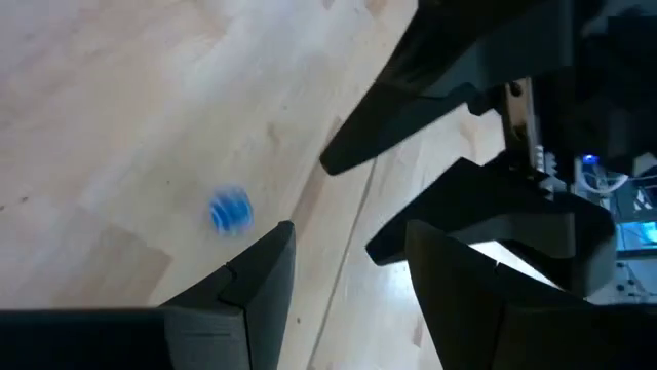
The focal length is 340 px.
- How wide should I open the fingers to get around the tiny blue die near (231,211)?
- 2.1 centimetres
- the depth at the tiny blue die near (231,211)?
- 16.8 centimetres
